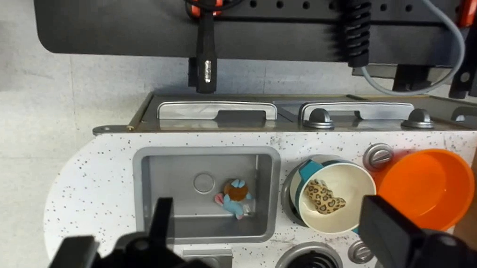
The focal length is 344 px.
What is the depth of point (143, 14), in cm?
34.6
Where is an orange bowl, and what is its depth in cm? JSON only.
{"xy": [431, 187], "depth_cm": 58.0}
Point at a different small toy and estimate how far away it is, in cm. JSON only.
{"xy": [235, 199], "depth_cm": 66.2}
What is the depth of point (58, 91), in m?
1.140
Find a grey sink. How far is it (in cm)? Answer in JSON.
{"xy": [205, 150], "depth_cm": 59.2}
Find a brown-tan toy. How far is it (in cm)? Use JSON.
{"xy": [323, 197], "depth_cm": 57.1}
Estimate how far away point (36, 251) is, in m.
1.328
